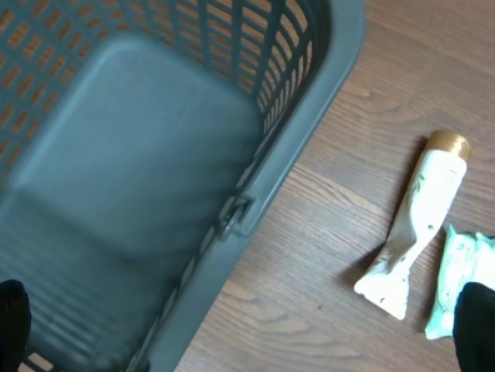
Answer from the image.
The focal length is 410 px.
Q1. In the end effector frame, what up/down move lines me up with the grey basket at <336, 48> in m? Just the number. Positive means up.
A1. 0.036

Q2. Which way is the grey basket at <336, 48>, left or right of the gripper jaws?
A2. right

